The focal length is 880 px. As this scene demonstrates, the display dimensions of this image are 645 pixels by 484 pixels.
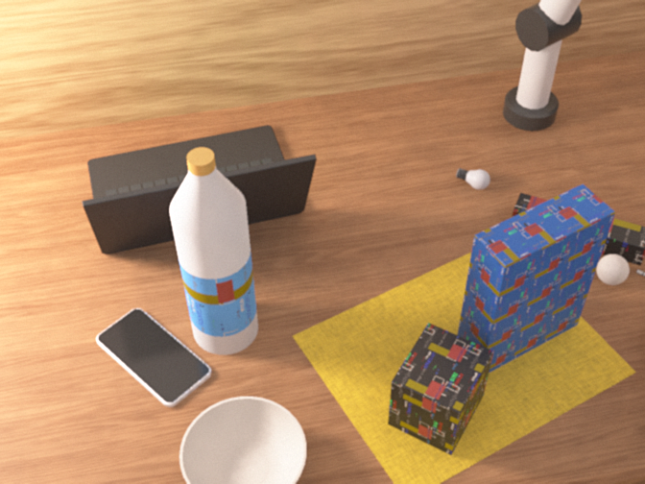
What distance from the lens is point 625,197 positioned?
1355 millimetres

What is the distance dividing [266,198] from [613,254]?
0.504 m

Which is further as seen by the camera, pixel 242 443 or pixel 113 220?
pixel 113 220

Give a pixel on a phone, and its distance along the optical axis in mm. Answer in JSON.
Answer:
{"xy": [154, 356], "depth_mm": 1151}

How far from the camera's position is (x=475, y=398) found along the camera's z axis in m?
1.056

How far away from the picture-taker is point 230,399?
3.486 ft

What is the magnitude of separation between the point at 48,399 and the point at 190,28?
0.614 metres

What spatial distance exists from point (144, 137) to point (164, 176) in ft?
0.385

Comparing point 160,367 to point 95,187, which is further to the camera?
point 95,187

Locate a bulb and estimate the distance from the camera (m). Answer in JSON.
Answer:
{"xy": [474, 178], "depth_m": 1.351}

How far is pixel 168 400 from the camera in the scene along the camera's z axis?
110.5 centimetres

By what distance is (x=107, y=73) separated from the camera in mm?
1410

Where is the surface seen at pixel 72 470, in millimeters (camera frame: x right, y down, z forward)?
(-299, 273, 1051)

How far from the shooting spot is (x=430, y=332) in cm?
106.3

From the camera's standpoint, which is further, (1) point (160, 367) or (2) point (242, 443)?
(1) point (160, 367)

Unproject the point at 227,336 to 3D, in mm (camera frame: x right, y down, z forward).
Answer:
(-122, 122, 1134)

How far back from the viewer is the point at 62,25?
1332mm

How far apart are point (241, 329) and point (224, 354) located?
50 mm

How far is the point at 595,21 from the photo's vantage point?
1.539 meters

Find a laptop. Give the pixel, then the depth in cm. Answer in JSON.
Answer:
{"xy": [169, 164], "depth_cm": 139.7}
